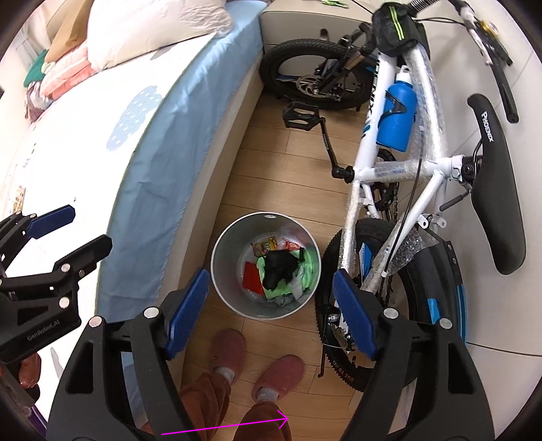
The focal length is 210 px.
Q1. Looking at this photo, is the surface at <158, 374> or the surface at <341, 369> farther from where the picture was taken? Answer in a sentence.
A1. Of the pair the surface at <158, 374> and the surface at <341, 369>, the one farther out is the surface at <341, 369>.

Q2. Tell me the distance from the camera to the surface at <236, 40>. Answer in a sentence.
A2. The estimated depth of the surface at <236, 40> from the camera is 40.1 cm.

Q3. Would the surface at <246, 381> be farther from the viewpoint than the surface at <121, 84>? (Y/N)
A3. Y.

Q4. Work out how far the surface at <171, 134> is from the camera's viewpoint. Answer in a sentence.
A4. The surface at <171, 134> has a depth from the camera of 31.0 cm.

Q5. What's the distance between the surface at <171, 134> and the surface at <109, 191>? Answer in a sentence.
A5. The real-world distance between the surface at <171, 134> and the surface at <109, 191> is approximately 14.3 cm.

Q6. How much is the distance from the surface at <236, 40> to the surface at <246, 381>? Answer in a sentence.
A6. The vector from the surface at <236, 40> to the surface at <246, 381> has a length of 104.6 cm.

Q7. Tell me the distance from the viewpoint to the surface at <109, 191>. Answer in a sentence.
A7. From the viewpoint of this photo, the surface at <109, 191> is 23.3 cm away.

